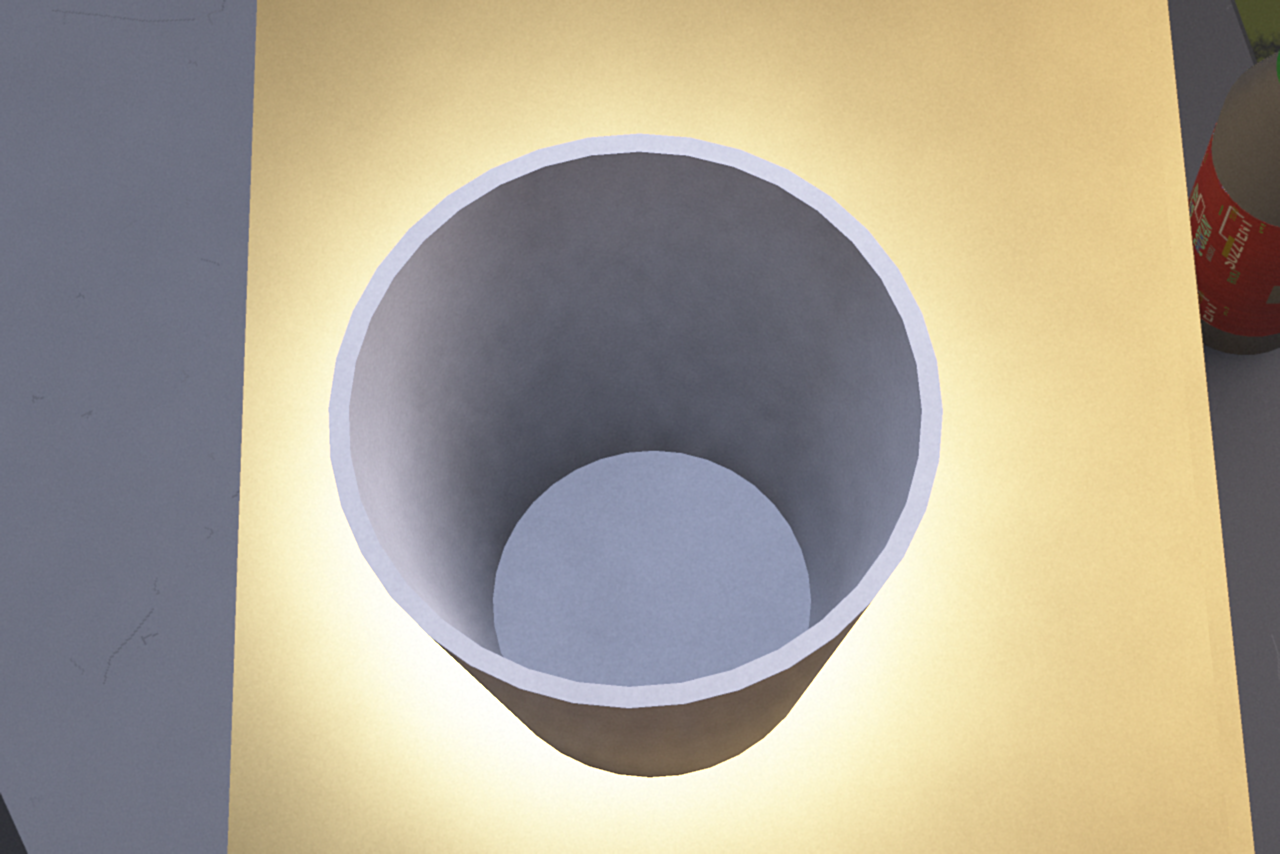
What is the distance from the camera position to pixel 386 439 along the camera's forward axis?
0.41 meters

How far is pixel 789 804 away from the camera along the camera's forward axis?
1.525 feet

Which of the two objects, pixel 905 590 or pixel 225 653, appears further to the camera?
pixel 225 653

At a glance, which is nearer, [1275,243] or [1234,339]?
[1275,243]

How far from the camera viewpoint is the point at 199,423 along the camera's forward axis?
2.726 feet

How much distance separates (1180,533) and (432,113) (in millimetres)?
161

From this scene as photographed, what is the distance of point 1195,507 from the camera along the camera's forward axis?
48.2 cm

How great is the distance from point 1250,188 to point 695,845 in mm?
344

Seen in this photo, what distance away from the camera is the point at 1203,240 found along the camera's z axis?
2.568ft

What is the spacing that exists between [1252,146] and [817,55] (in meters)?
0.25

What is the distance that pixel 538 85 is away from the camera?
1.693 ft

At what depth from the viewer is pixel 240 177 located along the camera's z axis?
0.86 m

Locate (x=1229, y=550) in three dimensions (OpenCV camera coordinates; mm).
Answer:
(176, 37, 808)

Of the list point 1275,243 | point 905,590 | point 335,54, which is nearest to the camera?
point 905,590

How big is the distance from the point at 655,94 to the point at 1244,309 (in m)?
0.34

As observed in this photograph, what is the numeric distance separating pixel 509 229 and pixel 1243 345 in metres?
0.46

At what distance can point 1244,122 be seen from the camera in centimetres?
72.9

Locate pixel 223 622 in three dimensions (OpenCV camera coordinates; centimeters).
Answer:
(-12.5, 5.9, 80.8)

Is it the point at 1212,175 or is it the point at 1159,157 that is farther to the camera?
the point at 1212,175

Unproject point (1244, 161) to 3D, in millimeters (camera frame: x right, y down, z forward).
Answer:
(164, -72, 733)

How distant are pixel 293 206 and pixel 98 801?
332 millimetres

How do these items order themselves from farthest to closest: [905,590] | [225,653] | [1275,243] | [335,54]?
[225,653] → [1275,243] → [335,54] → [905,590]

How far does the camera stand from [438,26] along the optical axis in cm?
52.1
